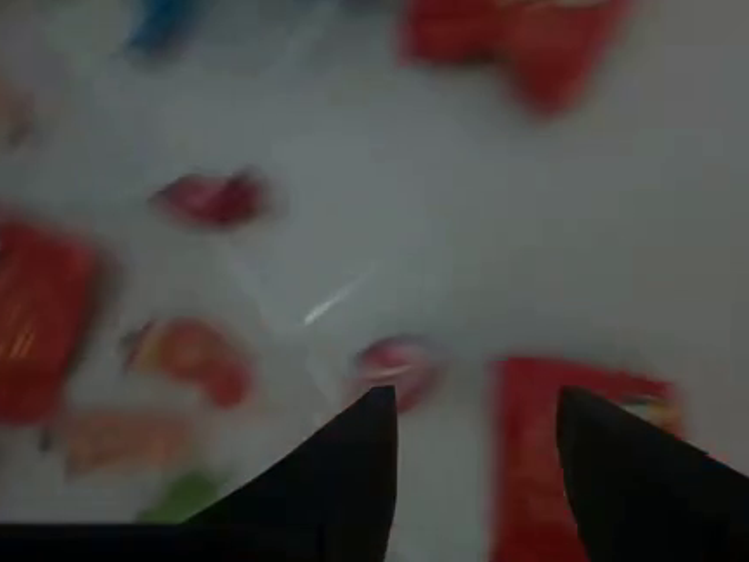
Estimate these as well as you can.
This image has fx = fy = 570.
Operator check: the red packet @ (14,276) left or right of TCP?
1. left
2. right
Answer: 1.
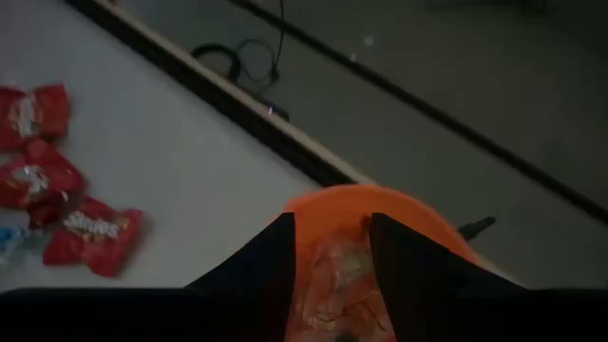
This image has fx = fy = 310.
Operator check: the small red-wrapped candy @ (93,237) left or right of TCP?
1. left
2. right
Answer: 1.
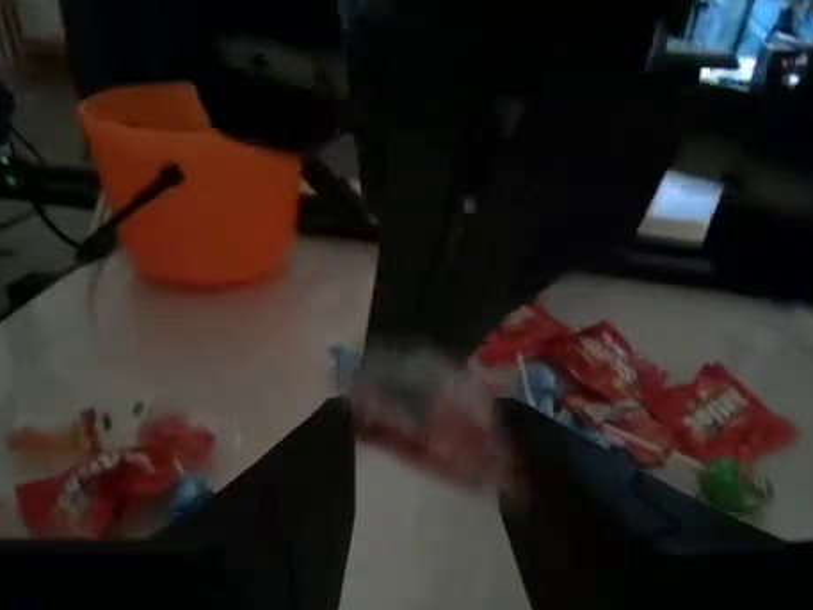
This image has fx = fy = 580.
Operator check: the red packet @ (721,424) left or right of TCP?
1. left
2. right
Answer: 2.
